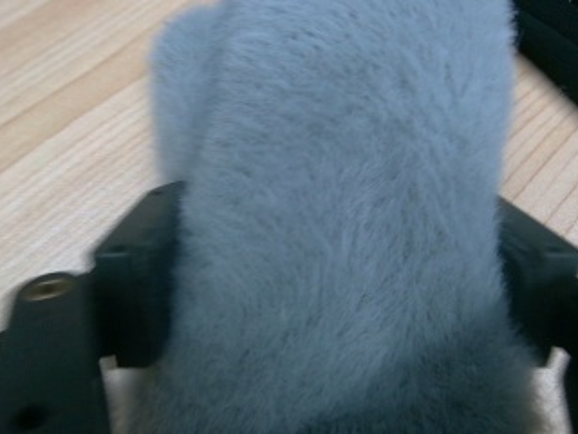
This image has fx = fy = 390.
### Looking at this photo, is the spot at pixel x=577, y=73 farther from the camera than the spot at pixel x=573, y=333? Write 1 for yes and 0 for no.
1

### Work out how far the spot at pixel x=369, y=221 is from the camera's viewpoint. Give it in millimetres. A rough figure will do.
85

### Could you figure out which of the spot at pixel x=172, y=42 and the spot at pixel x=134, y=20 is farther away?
spot at pixel x=134, y=20

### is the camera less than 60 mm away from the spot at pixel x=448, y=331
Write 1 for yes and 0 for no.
0

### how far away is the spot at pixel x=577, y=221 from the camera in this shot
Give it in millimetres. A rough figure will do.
110

